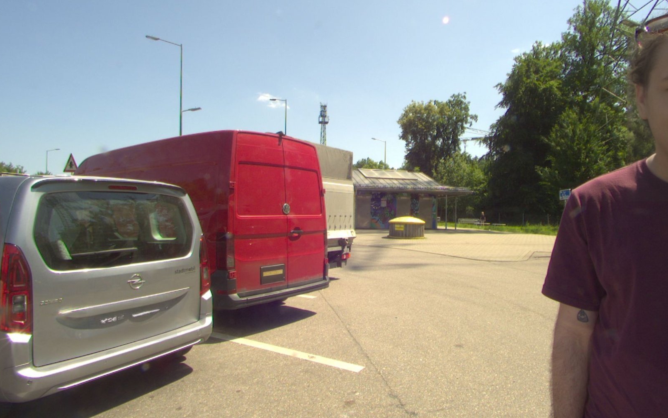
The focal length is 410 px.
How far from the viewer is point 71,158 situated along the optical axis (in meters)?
16.9

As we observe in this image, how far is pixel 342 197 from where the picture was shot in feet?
30.1

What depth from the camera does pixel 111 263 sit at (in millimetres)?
3266

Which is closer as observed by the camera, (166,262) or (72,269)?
(72,269)

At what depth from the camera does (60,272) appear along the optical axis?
10.1ft

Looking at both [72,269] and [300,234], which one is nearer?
[72,269]

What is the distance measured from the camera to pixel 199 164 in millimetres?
5365

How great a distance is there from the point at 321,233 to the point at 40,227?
374 centimetres

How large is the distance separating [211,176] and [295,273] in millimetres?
1666

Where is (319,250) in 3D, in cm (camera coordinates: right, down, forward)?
(-22, 60, 612)

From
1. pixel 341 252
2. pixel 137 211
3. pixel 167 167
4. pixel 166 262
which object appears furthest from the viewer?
pixel 341 252

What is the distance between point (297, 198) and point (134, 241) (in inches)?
99.0

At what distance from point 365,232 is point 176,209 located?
21.0 m

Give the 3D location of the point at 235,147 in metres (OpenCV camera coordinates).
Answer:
(-1.21, -0.72, 5.05)

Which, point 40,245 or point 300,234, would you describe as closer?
point 40,245

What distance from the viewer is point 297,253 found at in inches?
224

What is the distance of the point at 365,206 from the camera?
29.2m

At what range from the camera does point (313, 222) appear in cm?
602

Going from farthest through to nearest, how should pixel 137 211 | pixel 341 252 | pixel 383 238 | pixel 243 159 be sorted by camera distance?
pixel 383 238 > pixel 341 252 > pixel 243 159 > pixel 137 211

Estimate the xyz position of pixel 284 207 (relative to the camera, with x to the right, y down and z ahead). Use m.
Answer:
(-0.67, -0.02, 5.53)

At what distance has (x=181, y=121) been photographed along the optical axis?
2774 centimetres

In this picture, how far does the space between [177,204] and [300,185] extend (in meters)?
2.20

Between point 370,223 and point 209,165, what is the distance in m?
24.5
